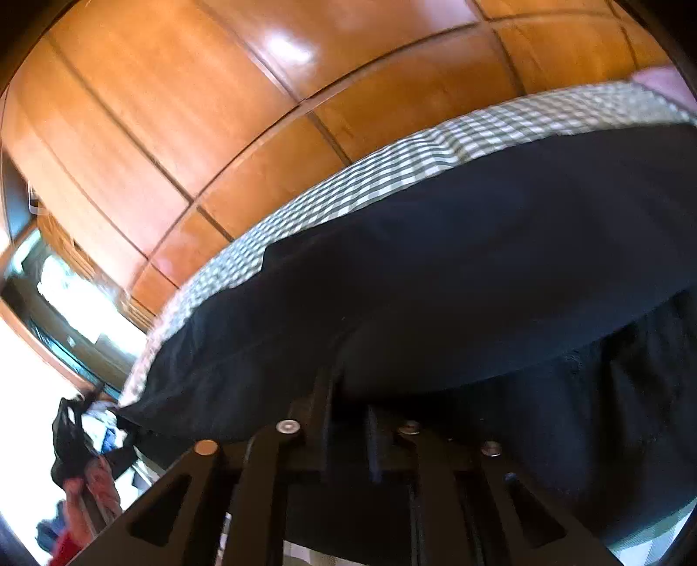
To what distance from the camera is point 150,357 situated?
1.799 ft

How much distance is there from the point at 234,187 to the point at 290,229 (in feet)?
0.86

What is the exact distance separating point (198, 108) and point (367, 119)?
0.36 m

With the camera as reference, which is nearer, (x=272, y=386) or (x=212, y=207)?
(x=272, y=386)

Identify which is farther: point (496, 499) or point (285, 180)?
point (285, 180)

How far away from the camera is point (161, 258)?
76.5 cm

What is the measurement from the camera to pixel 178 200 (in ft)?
1.93

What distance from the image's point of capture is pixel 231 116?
417mm

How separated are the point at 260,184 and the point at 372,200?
359mm

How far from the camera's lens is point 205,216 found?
2.048 feet

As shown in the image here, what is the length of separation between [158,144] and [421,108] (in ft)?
1.98

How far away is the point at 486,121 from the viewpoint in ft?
0.89

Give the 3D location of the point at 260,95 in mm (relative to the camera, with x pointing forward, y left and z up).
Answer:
(384, 161, 400)

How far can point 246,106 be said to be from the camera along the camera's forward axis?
401 millimetres

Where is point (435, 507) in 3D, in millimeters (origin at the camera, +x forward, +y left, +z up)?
(44, -21, -46)

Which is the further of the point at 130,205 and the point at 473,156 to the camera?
the point at 130,205

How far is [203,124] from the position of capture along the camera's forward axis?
428 millimetres

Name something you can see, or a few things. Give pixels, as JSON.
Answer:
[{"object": "bright window", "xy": [78, 304]}, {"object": "pink cloth", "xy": [662, 82]}, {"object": "pants", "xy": [457, 261]}]
